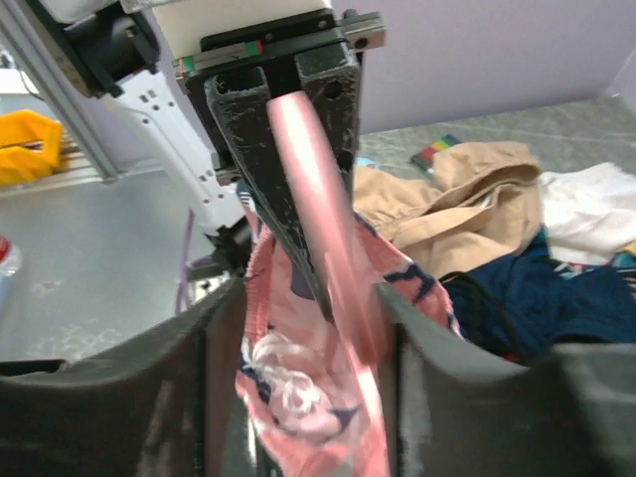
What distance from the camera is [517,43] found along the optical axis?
2.451 feet

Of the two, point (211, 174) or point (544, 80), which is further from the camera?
point (544, 80)

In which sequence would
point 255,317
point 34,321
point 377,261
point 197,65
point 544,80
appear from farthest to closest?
point 544,80 → point 34,321 → point 255,317 → point 377,261 → point 197,65

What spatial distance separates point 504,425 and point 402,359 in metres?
0.043

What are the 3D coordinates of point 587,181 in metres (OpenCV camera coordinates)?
(0.428, -0.091, 0.669)

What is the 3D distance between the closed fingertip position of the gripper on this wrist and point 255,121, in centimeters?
6.6

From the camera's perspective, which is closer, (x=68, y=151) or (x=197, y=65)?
(x=197, y=65)

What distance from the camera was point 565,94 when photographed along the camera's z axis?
85.8cm

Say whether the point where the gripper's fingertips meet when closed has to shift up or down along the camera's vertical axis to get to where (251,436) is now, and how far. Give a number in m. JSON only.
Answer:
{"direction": "down", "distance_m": 0.227}

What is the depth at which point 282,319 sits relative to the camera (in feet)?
0.959

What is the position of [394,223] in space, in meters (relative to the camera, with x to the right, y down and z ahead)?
(0.109, -0.022, 0.615)

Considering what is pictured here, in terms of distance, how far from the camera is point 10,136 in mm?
837

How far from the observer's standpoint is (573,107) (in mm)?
830

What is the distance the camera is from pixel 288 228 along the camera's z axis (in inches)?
7.69

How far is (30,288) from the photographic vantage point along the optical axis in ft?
2.234

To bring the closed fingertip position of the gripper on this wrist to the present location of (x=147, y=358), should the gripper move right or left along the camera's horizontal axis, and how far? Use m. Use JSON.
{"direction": "left", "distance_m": 0.029}

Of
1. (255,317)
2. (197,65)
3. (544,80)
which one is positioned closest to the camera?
(197,65)

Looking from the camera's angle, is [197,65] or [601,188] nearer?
[197,65]

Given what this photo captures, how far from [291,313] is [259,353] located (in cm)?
3.3

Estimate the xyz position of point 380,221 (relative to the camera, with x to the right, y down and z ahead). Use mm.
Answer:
(91, -26, 631)

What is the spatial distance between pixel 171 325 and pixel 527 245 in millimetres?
599

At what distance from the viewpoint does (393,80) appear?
768 millimetres

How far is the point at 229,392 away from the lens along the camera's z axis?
0.121 metres

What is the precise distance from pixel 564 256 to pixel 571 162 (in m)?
0.242

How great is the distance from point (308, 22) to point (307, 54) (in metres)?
0.013

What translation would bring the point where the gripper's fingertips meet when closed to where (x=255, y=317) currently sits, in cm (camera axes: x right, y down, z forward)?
(-3.9, 3.5, 14.2)

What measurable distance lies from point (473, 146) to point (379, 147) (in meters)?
0.187
